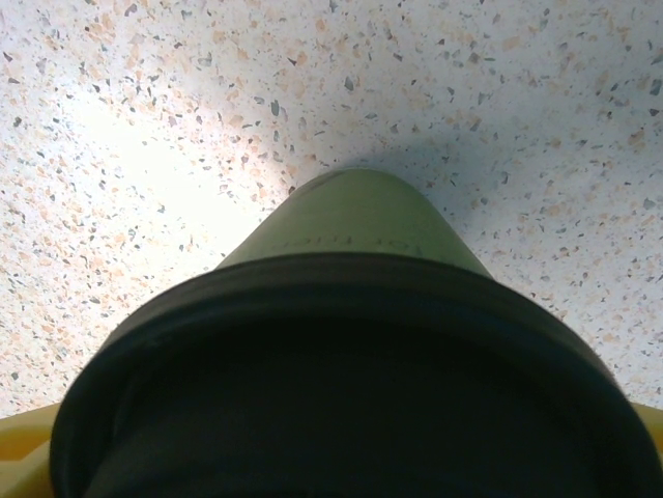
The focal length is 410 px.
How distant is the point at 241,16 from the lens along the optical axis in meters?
0.128

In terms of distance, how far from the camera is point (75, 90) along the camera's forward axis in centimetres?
14.2

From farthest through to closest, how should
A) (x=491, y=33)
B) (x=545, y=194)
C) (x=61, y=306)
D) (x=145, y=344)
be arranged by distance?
(x=61, y=306)
(x=545, y=194)
(x=491, y=33)
(x=145, y=344)

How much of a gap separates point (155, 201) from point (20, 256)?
7.1 centimetres

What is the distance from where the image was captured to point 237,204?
15.6 centimetres

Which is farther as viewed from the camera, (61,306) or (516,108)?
(61,306)

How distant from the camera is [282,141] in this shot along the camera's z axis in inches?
5.69

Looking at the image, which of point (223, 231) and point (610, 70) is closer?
point (610, 70)

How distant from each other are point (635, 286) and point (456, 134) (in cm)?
9.6

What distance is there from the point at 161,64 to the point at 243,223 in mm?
62

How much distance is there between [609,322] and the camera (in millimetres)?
166

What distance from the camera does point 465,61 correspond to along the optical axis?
12.9 centimetres

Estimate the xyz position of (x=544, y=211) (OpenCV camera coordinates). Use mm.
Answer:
(78, -15, 148)

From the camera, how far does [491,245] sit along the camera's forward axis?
15.6 cm

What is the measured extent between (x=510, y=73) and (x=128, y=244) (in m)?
0.156

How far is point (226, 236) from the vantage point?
0.532 ft

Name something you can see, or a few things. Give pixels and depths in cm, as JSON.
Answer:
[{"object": "green cup wall", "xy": [357, 223], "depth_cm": 7.1}, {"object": "black lid", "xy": [342, 384], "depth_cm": 4.3}]

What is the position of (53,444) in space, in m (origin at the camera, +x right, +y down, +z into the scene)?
(-0.042, 0.029, 0.060)
